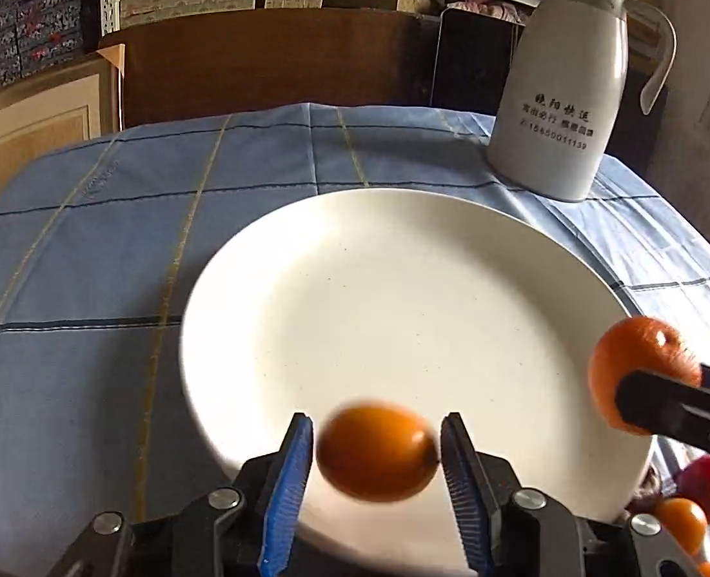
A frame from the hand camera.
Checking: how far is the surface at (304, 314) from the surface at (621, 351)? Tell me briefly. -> Close to 16.7 centimeters.
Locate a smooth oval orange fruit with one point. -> (376, 452)
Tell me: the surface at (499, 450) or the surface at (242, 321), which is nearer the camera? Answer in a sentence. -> The surface at (499, 450) is in front.
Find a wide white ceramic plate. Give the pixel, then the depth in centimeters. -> (407, 322), 23.1 centimeters
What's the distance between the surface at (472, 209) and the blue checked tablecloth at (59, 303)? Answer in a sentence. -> It's about 31.0 centimeters.
